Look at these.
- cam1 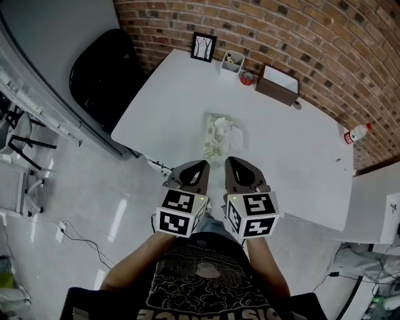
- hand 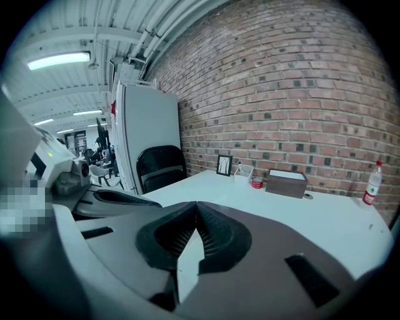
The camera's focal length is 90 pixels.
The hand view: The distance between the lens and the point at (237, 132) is 60 cm.
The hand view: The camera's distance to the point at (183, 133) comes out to 101 cm.
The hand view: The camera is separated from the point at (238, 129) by 59 cm.
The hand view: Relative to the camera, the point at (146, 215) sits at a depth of 6 cm.
